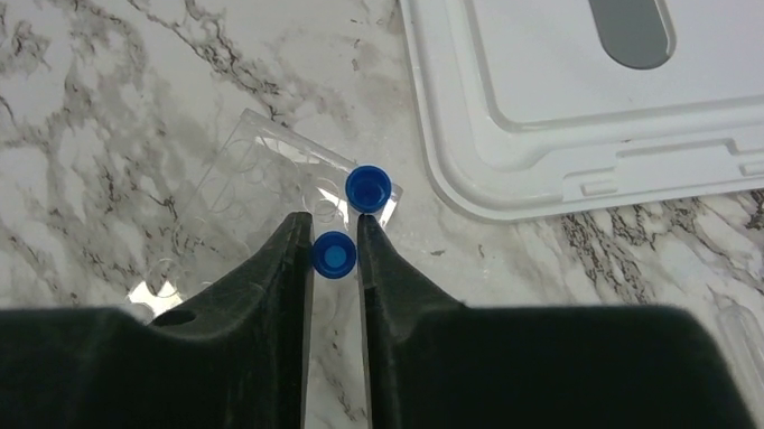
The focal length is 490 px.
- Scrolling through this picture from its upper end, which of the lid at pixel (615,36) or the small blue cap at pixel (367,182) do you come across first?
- the lid
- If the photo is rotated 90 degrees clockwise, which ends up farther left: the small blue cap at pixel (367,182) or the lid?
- the small blue cap
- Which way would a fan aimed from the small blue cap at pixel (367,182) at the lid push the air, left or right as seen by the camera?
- right
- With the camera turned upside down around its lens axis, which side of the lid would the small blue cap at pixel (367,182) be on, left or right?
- right
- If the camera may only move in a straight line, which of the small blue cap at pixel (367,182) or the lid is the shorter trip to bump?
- the small blue cap
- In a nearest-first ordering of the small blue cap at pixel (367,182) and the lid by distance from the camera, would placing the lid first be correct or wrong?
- wrong
